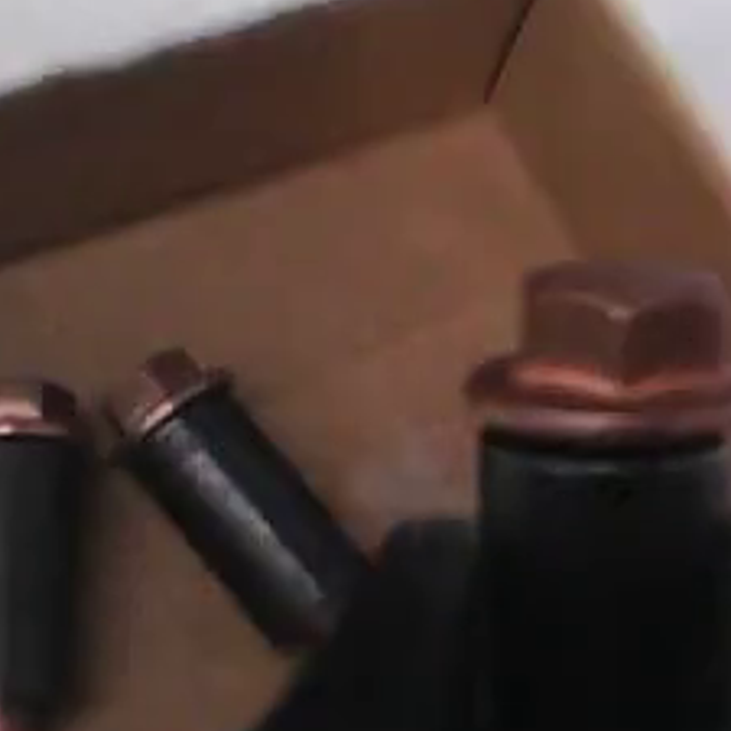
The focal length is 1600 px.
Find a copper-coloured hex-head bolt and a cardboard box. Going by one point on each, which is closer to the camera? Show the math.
Copper-coloured hex-head bolt: at (622, 359), depth ≈ 10.3 cm
Cardboard box: at (310, 196), depth ≈ 26.0 cm
Comparison: 10.3 < 26.0
Closer to the camera: copper-coloured hex-head bolt
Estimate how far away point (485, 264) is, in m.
0.260
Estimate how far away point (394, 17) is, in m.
0.229
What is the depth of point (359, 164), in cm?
26.5
